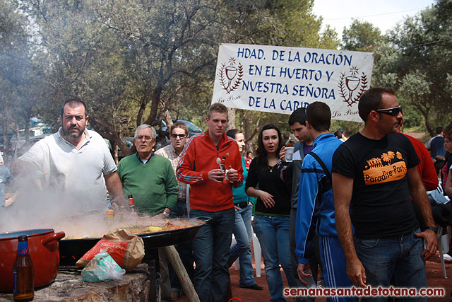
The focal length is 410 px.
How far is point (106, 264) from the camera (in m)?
2.479
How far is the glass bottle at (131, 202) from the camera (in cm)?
418.4
